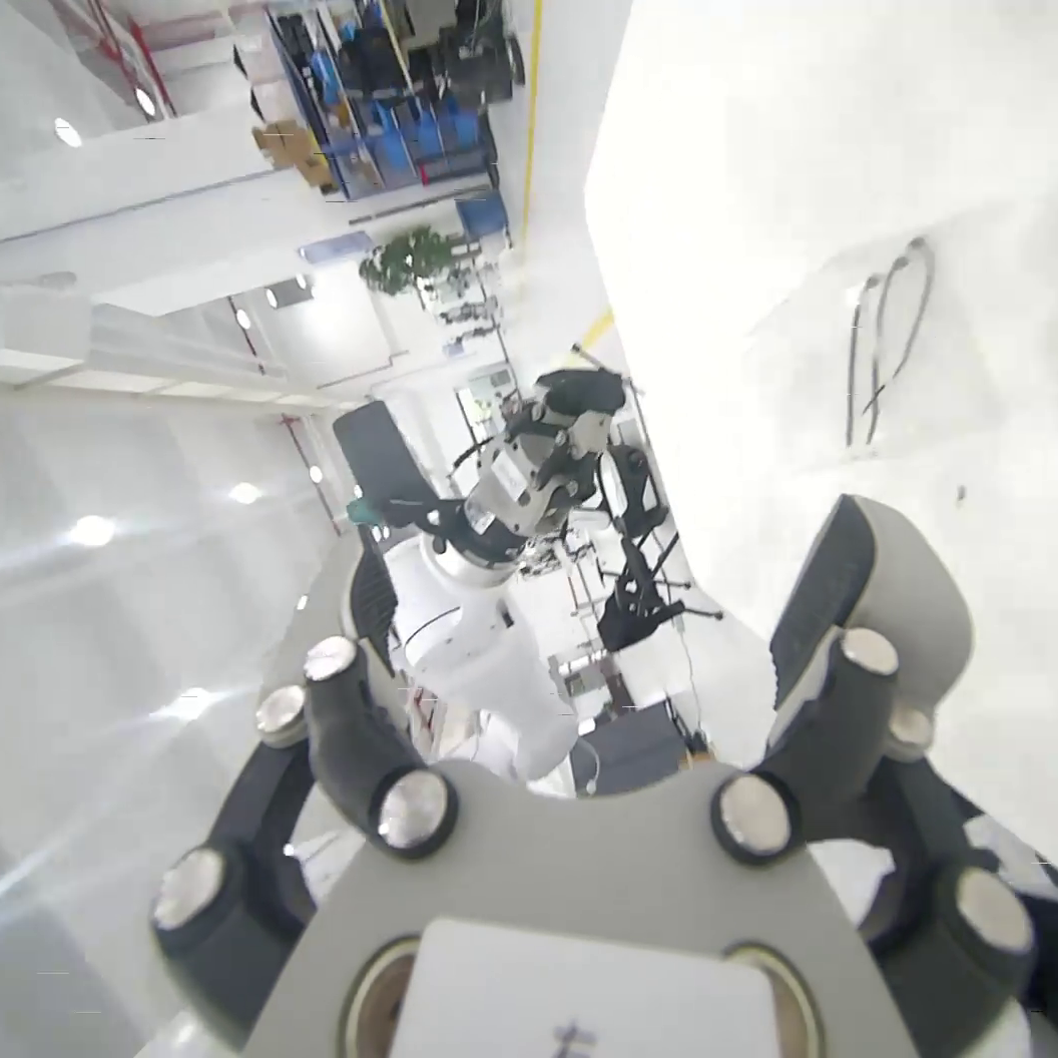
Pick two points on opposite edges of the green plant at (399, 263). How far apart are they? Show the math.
Actual size ≈ 111.9 cm
Edge pixels: (364, 281), (448, 239)
Size in pixels = √((448 − 364)² + (281 − 239)²) = 94 px
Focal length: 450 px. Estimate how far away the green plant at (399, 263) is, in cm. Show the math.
Distance = focal length × actual size / size in pixels = 450 × 111.9 / 94 = 535.7 cm
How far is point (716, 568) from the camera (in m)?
0.57
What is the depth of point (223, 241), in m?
4.47
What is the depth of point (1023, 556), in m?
0.19
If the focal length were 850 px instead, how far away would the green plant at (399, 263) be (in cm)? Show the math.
Distance = focal length × actual size / size in pixels = 850 × 111.9 / 94 = 1011.9 cm
